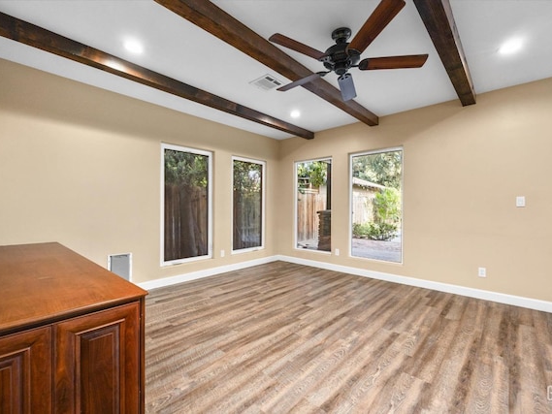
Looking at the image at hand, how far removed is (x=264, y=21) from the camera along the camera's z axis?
6.99 ft

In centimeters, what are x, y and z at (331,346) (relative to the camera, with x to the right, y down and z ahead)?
(47, 119, 224)

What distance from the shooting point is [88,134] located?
3.15m

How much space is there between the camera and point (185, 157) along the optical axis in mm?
4198

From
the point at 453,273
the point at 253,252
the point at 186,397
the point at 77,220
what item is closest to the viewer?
the point at 186,397

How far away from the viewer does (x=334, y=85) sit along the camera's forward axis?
319 centimetres

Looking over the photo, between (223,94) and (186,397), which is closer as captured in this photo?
(186,397)

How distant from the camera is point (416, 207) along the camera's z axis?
396cm

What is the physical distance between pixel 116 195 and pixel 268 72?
243 centimetres

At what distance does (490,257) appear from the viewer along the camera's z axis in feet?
11.0

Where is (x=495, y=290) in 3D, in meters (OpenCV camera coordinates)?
(2.75, 1.05, 3.31)

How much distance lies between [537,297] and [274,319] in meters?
3.07

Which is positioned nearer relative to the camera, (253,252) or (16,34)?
(16,34)

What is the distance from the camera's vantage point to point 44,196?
2.84 metres

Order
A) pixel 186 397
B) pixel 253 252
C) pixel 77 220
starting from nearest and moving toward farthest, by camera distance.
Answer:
pixel 186 397
pixel 77 220
pixel 253 252

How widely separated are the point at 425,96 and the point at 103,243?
460cm

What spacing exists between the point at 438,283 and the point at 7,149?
540 centimetres

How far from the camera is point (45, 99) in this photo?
285cm

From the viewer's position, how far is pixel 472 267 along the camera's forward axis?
3.47 meters

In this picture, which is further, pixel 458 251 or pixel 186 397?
pixel 458 251

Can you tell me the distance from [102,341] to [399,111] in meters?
4.48

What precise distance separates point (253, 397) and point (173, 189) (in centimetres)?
316

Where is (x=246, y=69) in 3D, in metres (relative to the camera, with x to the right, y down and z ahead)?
(-0.32, -1.50, 2.84)
